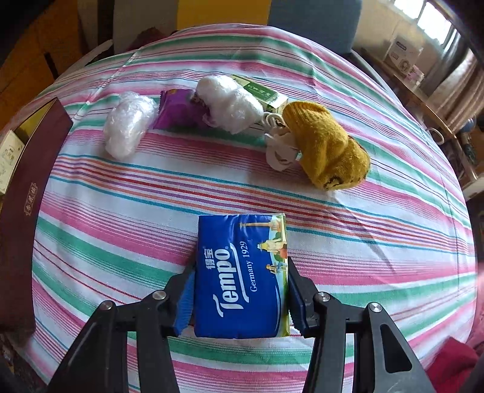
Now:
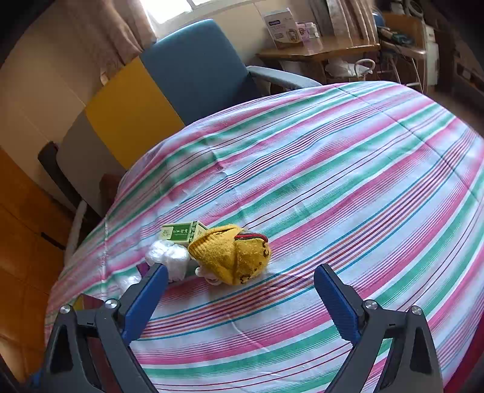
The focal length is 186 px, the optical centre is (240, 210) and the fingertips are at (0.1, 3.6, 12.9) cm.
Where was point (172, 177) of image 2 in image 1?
[259, 54]
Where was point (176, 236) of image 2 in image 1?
[251, 91]
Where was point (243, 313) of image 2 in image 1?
[291, 224]
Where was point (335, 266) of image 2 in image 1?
[387, 237]
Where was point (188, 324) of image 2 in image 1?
[194, 197]
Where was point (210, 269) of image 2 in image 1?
[309, 142]
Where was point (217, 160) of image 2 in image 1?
[313, 77]
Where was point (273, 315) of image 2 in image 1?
[323, 246]
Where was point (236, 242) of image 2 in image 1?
[351, 140]
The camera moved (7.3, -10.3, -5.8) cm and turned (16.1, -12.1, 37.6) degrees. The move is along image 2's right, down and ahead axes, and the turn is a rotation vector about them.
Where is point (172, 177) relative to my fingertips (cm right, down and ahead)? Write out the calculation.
Match in image 1: (259, 54)
Lens distortion: too large to triangulate
Depth by eye ≈ 33.9 cm
Right of the camera ≈ -13.2 cm
Down from the camera ≈ -6.4 cm
From the fingertips = (right, down, depth) - fingertips = (-13.2, -6.4, 33.9) - (0.1, 3.6, 12.9) = (-13.3, -10.0, 21.0) cm
Would closing now pinch that exact spot? no
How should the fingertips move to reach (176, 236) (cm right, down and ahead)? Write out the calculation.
Match in image 1: (251, 91)
Lens distortion: too large to triangulate
Depth by eye ≈ 24.4 cm
Right of the camera ≈ -8.9 cm
Down from the camera ≈ 3.5 cm
From the fingertips = (right, down, depth) - fingertips = (-8.9, 3.5, 24.4) - (0.1, 3.6, 12.9) = (-9.0, -0.1, 11.5) cm
Would closing now pinch that exact spot? no
